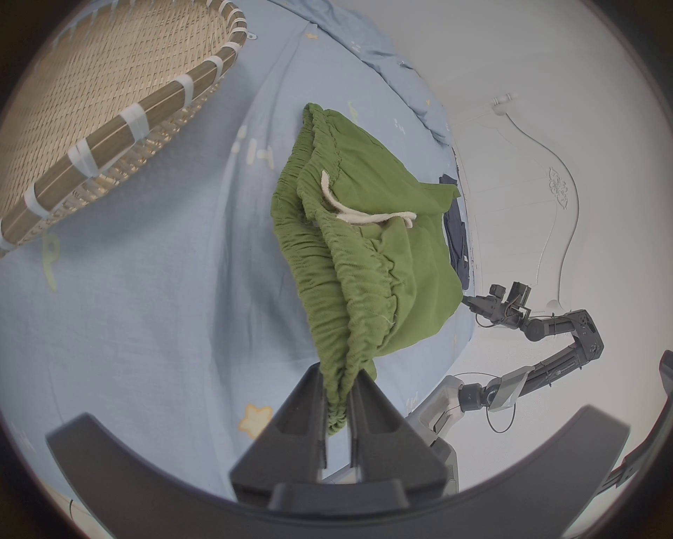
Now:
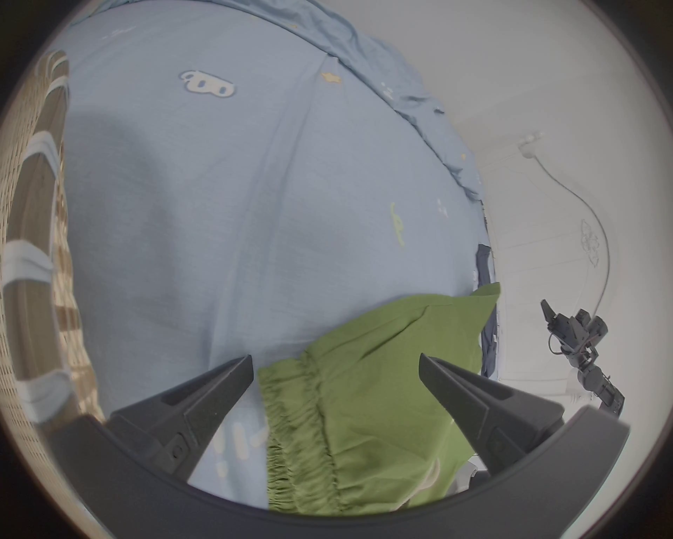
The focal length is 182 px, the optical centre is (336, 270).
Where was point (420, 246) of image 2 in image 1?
[373, 131]
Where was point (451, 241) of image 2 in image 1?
[407, 148]
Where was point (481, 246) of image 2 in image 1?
[446, 176]
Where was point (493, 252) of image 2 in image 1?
[464, 194]
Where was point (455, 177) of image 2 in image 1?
[420, 119]
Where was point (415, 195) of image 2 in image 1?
[371, 107]
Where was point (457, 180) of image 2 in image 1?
[423, 122]
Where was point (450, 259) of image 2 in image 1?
[406, 158]
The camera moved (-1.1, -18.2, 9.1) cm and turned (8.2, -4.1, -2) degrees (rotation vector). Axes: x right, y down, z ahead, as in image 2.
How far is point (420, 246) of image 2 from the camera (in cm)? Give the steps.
Same point in image 1: (373, 131)
Lens distortion: too large to triangulate
Estimated depth ≈ 22.5 cm
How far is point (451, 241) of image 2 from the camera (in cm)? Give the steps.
Same point in image 1: (407, 148)
Lens distortion: too large to triangulate
Estimated depth ≈ 32.2 cm
